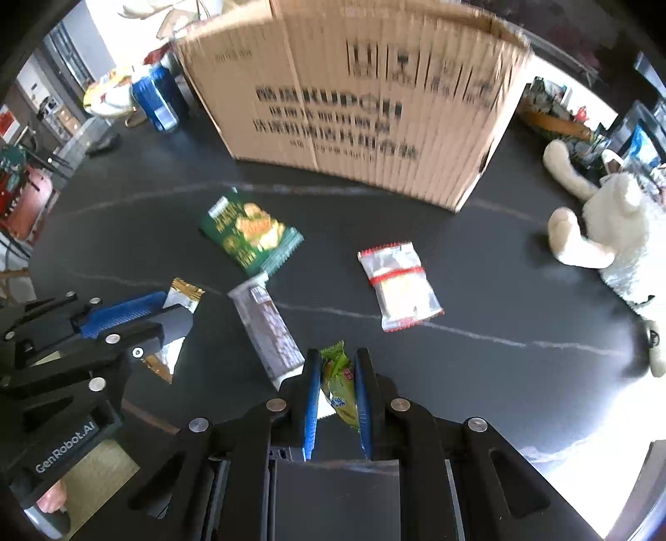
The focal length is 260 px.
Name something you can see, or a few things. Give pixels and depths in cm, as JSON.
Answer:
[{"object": "small green snack pouch", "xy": [339, 381], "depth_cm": 11.0}, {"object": "grey wrapped bar", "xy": [267, 329], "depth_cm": 16.5}]

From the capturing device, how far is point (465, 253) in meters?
0.188

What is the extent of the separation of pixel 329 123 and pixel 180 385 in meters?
0.231

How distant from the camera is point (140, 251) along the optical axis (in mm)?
212

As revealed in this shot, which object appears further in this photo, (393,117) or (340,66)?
(393,117)

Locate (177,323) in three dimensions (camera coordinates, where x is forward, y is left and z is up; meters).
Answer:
(0.111, 0.080, -0.019)

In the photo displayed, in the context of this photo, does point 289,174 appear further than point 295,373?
Yes

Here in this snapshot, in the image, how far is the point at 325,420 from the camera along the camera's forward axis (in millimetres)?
158

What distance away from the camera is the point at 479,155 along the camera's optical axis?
5.08 inches

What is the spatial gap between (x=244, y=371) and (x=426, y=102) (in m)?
0.211

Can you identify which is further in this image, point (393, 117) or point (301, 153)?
point (301, 153)

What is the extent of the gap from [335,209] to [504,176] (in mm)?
186

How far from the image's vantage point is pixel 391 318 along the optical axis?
16.8 centimetres

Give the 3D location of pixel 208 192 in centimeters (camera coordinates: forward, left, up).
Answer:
(22.6, 13.1, 9.5)

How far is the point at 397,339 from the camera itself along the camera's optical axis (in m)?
0.172

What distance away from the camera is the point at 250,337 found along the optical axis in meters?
0.169

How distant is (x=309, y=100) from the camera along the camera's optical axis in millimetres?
138

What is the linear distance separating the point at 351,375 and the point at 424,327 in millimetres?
83
